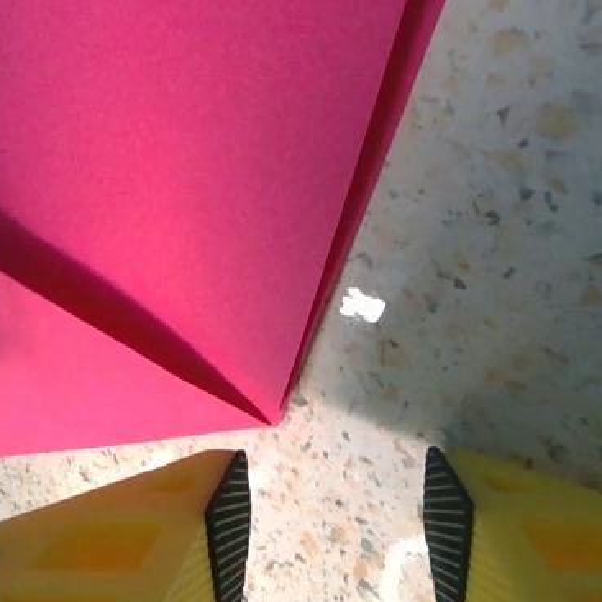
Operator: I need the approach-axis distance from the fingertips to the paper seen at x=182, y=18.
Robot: around 0.034 meters
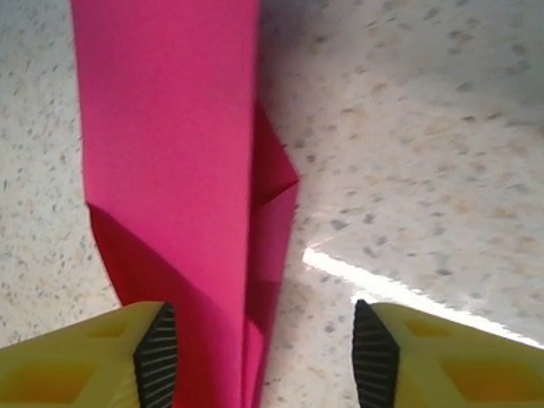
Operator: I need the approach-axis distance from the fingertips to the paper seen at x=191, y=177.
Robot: around 0.073 meters
